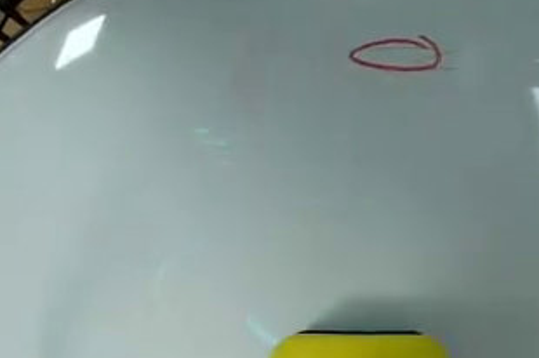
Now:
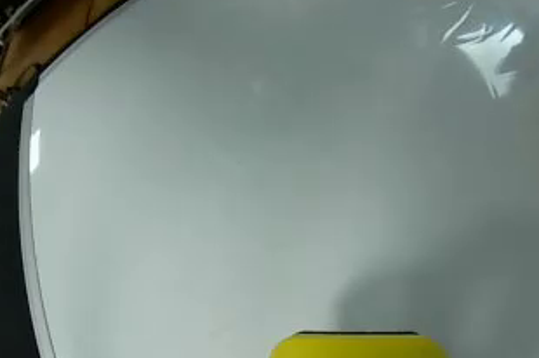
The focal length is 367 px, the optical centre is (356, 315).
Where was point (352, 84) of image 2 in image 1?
[108, 254]
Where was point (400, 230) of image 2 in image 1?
out of view
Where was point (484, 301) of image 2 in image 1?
out of view
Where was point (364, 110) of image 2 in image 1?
[105, 297]
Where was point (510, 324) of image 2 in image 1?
out of view
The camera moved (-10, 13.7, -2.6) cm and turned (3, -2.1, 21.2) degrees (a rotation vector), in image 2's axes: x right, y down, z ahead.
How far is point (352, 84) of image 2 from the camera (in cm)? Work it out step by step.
Same point in image 1: (108, 254)
Lens distortion: too large to triangulate
Depth: about 16.0 cm
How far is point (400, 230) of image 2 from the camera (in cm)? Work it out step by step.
Same point in image 1: out of view, so can't triangulate
Depth: about 15.5 cm
